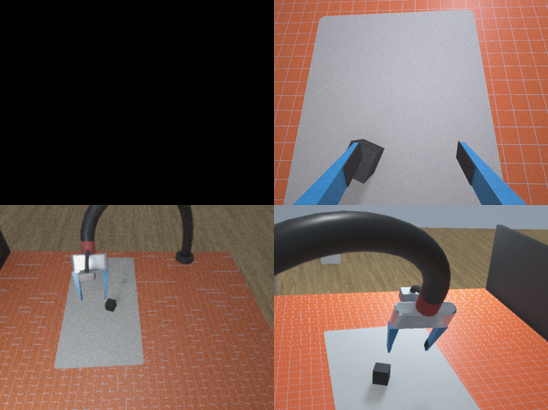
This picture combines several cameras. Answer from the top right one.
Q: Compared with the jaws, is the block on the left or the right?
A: left
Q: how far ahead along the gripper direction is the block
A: 2.1 centimetres
